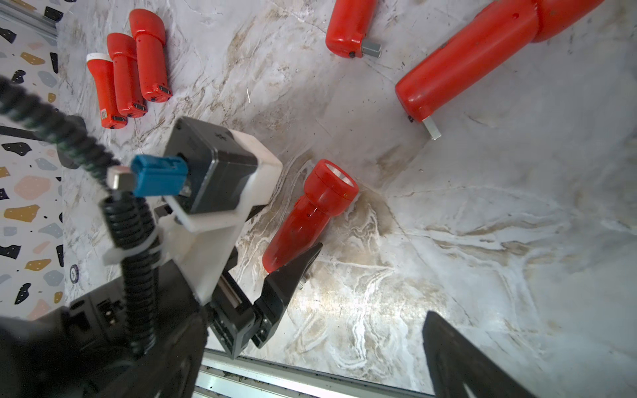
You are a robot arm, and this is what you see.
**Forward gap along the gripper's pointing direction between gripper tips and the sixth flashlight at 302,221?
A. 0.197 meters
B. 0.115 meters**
B

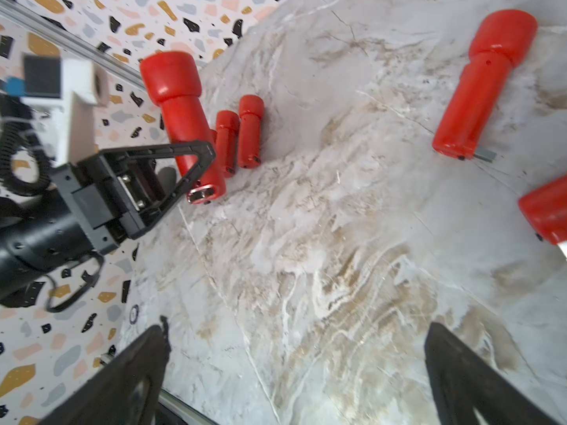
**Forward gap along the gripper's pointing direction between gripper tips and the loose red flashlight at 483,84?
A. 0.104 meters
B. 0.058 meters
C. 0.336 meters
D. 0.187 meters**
D

